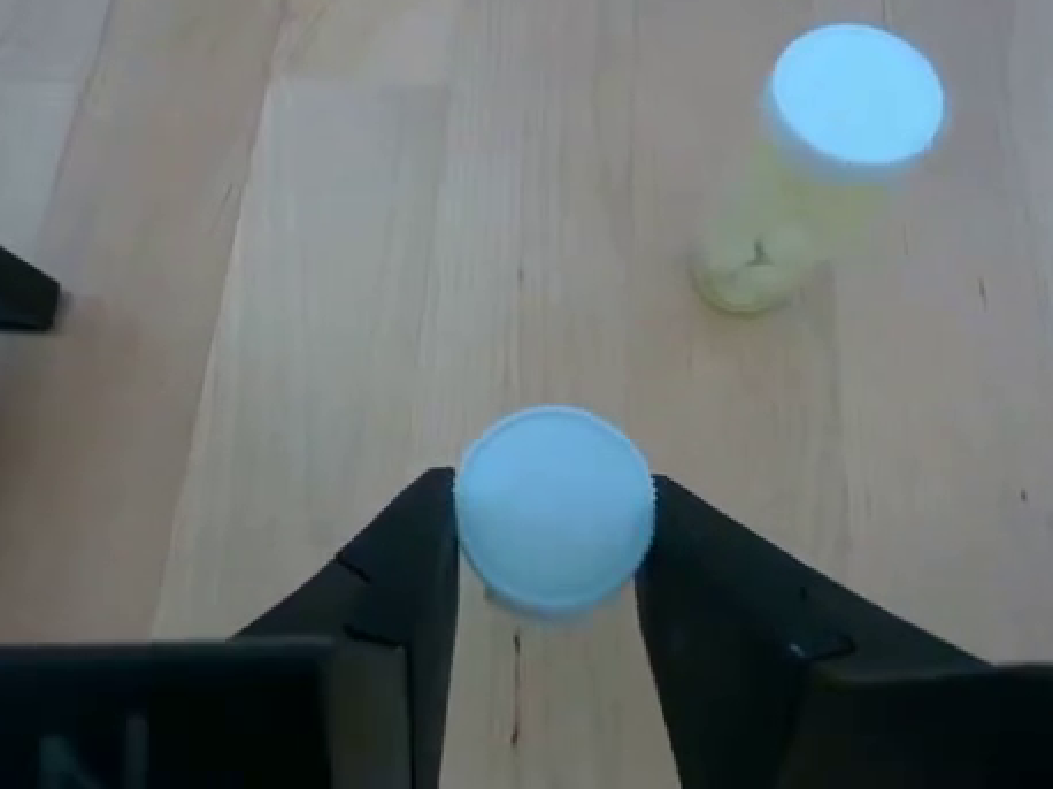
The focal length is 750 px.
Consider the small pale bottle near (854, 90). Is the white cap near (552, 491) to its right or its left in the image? left
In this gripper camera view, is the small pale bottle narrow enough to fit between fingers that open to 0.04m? yes
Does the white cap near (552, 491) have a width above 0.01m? yes
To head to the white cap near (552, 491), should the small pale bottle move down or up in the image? down
